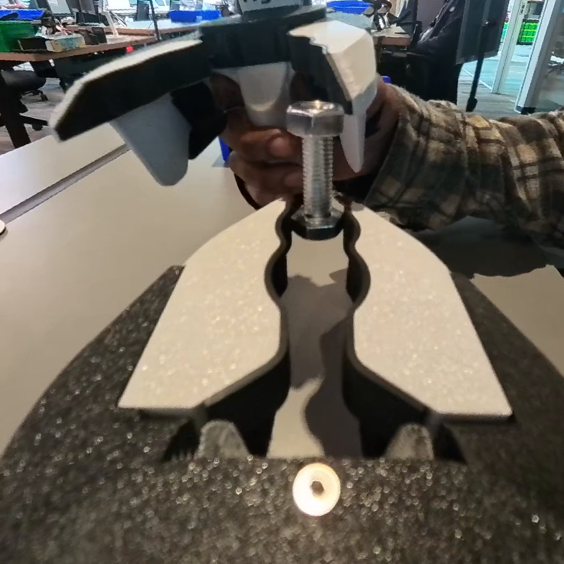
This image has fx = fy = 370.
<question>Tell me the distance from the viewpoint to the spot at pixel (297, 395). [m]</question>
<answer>0.248 m</answer>
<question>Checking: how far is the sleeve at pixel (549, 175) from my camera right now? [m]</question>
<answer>0.309 m</answer>
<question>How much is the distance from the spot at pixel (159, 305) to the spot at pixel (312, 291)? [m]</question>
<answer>0.244 m</answer>
